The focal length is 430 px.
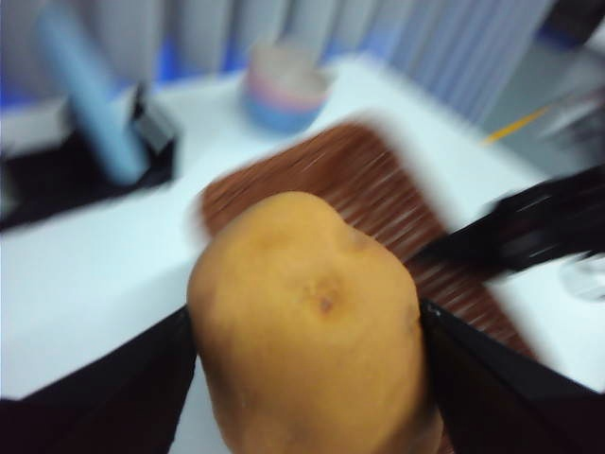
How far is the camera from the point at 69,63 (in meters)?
0.413

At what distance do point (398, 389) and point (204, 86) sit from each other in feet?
2.475

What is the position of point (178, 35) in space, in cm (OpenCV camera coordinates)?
(-22.3, -32.6, 73.2)

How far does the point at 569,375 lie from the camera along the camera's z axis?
0.537 metres

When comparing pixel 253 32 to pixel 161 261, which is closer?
pixel 161 261

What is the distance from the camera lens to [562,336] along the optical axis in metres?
0.577

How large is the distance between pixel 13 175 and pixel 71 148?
75mm

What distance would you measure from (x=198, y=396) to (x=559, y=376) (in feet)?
1.223

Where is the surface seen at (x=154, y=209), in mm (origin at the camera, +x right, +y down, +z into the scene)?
(-197, -23, 546)

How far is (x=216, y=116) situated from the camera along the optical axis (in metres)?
0.719

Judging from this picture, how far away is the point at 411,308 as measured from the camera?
0.371 ft

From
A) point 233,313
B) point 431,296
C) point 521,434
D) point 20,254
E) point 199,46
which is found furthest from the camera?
point 199,46

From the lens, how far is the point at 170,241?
0.517 metres

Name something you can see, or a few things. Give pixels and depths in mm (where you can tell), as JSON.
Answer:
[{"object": "white table", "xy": [86, 285], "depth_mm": 449}, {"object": "brown wicker basket", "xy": [373, 202]}, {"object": "tan potato", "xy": [307, 317], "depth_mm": 97}]

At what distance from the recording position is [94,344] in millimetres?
410

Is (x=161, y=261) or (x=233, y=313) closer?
(x=233, y=313)

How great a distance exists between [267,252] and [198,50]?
75.7 cm

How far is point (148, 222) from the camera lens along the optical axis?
0.529 metres
